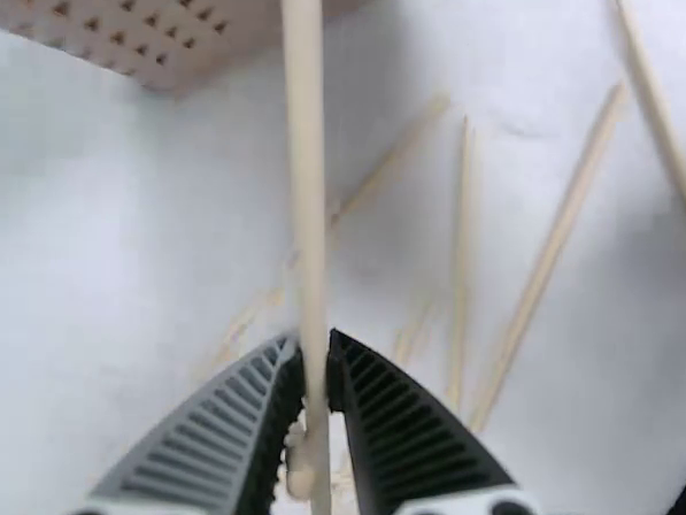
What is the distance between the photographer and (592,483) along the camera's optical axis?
25.5cm

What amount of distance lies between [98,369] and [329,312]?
141 mm

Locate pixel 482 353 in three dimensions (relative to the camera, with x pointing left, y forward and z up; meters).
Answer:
(-0.069, 0.260, -0.048)

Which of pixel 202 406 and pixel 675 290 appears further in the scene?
pixel 675 290

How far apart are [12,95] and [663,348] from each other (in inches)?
14.49

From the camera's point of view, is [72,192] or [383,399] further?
[72,192]

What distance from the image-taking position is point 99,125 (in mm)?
287

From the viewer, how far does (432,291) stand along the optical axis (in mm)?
262

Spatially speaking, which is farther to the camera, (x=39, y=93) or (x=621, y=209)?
(x=39, y=93)

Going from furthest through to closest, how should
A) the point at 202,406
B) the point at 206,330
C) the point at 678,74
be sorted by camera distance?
the point at 206,330 → the point at 678,74 → the point at 202,406

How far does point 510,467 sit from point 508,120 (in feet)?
0.560

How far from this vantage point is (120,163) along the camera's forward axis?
28.7 cm

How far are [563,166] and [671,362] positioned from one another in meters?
0.105

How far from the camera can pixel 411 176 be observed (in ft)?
0.849

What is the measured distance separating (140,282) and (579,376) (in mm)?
235

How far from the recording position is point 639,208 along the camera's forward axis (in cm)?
24.1

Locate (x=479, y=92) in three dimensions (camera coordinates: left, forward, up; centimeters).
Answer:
(-6.6, 24.9, 7.9)

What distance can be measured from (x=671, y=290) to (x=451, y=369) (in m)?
0.108

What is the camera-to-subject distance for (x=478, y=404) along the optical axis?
26.2 cm

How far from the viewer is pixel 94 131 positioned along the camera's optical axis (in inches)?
11.33

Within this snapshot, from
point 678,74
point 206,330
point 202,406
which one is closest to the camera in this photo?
point 202,406

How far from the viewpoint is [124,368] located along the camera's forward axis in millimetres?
296

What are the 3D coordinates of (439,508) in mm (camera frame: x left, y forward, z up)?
(-14, 78, -37)
